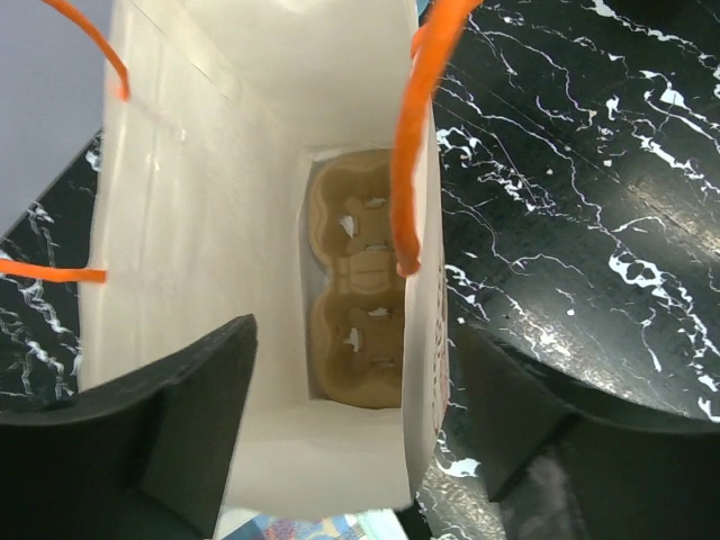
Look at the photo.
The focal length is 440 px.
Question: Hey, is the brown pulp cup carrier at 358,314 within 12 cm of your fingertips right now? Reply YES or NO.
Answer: NO

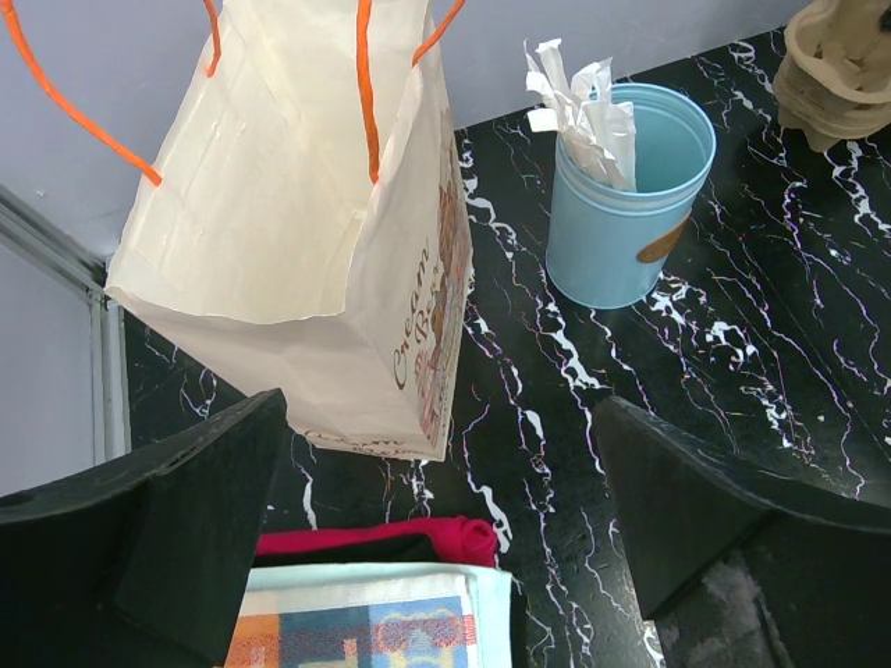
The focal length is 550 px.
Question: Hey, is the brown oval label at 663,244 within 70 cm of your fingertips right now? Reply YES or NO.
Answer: YES

